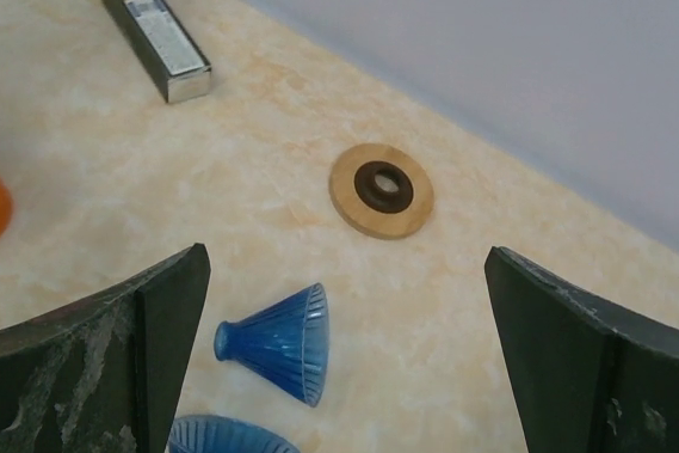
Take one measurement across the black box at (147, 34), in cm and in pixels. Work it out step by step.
Actual size ≈ 5.8 cm
Endpoints: (131, 45), (174, 17)
Size in the image = √((174 − 131)² + (45 − 17)²) = 51 px
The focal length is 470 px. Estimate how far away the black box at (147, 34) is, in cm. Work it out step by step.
Depth = focal length × actual size ÷ size in the image = 470 × 5.8 ÷ 51 = 53.5 cm
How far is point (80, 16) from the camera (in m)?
0.541
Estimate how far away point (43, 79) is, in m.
0.480
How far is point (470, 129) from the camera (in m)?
0.631
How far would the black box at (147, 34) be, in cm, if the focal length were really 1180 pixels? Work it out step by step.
Depth = focal length × actual size ÷ size in the image = 1180 × 5.8 ÷ 51 = 134.2 cm
